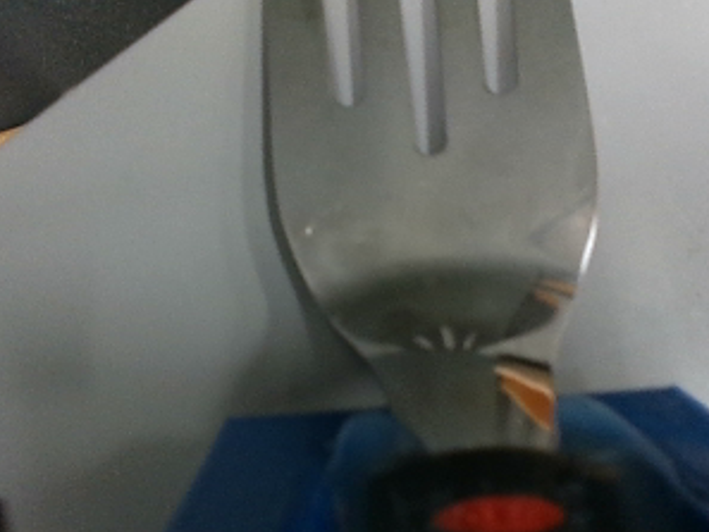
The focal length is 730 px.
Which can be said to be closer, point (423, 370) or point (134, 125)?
point (423, 370)

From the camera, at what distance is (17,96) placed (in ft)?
1.19

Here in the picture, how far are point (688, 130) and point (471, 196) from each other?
3.3cm

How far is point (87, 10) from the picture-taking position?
1.075 feet

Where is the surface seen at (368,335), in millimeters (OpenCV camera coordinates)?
(2, 8, 87)

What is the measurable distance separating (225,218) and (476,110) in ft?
0.12

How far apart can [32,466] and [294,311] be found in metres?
0.04

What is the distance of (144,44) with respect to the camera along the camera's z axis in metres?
0.11

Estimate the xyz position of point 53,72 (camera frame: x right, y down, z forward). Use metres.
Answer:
(-0.145, -0.093, 0.356)

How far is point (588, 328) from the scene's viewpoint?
0.10m

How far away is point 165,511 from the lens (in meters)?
0.09

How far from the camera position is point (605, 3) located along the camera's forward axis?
0.348 feet

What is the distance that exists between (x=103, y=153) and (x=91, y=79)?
0.01 meters

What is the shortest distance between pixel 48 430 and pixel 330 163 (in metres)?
0.05

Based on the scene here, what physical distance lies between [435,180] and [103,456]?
0.180 feet

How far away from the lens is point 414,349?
8.5 centimetres

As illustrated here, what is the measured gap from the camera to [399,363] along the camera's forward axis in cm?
8.4

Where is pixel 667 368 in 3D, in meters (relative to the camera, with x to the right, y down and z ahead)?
(0.040, 0.013, 0.093)

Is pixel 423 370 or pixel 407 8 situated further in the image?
pixel 407 8

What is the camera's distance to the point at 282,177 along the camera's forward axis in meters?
0.10

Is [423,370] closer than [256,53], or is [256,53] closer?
[423,370]
